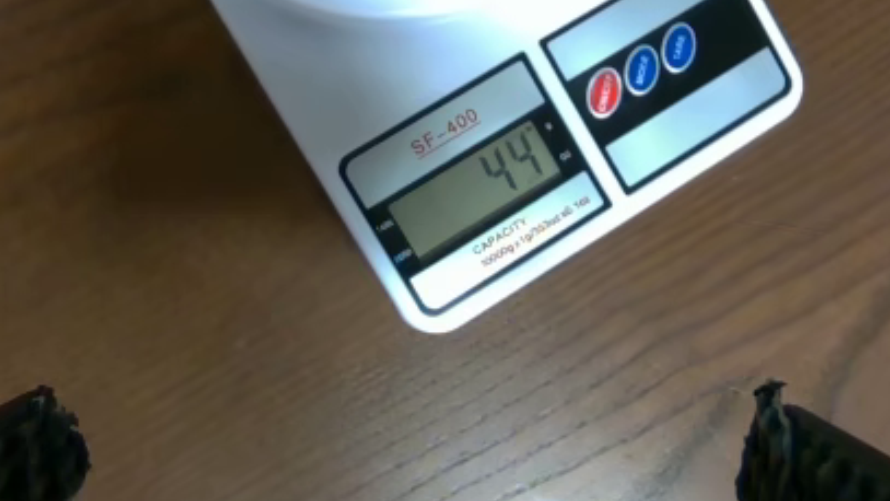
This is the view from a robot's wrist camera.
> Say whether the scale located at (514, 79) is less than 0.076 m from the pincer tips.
No
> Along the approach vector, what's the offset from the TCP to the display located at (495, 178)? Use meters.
The along-axis distance from the fingertips to the display located at (495, 178) works out to 0.125 m.
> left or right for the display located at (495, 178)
The display located at (495, 178) lies to the gripper's right.
